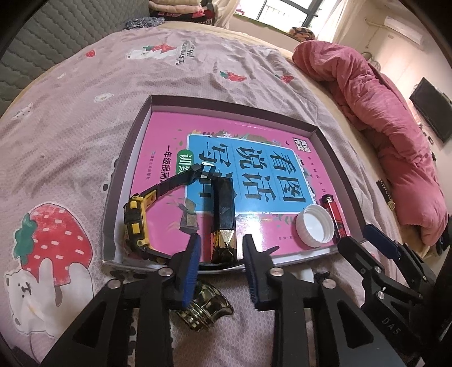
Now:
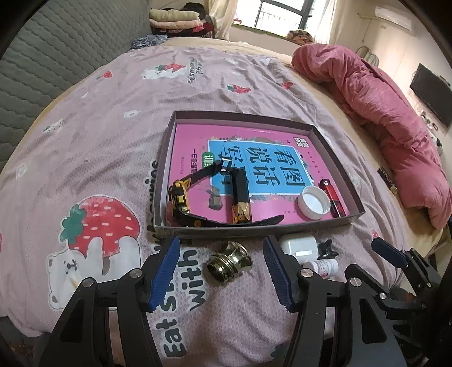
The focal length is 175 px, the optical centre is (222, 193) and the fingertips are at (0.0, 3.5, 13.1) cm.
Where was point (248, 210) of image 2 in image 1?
[232, 242]
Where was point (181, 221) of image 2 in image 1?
[139, 254]
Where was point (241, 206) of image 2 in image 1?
[223, 236]
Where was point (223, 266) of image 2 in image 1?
[194, 317]
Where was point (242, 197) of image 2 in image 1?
[225, 221]
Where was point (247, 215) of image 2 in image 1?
[230, 249]
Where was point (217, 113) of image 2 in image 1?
[204, 100]
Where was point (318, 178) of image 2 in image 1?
[320, 192]
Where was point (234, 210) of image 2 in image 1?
[213, 239]
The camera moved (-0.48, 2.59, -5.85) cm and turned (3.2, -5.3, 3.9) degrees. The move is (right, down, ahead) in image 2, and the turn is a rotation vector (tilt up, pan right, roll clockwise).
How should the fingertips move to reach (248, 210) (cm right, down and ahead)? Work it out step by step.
Match in image 1: (232, 242)
Lens distortion: small
Corrected for the turn = (232, 242) rotated by (-3.2, 5.3, -3.9) degrees = (252, 252)
Shift in y = 252 − 210 = 42 px
Pixels from centre = 252 − 193 = 59 px
Depth = (focal length × move down − pixels from centre × move ahead) ÷ shift = (175 × 2.59 − 59 × (-5.85)) ÷ 42 = (453.25 − (-345.15)) ÷ 42 = 798.4 ÷ 42 = 19.0 cm
Right of the camera = (x − centre x) × depth ÷ focal length = (248 − 222) × 19.0 ÷ 175 = 2.8 cm
Down from the camera = (y − centre y) × depth ÷ focal length = (210 − 193) × 19.0 ÷ 175 = 1.8 cm
Offset = (right, down, depth) − fingertips = (2.8, 1.8, 19.0) − (0.0, 3.5, 13.1) = (2.8, -1.7, 5.9) cm
Between the fingers? no
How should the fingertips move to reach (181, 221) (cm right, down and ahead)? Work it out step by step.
Match in image 1: (139, 254)
Lens distortion: too large to triangulate
Depth ≈ 17.2 cm
Right of the camera ≈ -4.2 cm
Down from the camera ≈ 2.8 cm
Offset = (right, down, depth) − fingertips = (-4.2, 2.8, 17.2) − (0.0, 3.5, 13.1) = (-4.2, -0.7, 4.1) cm
Between the fingers? no
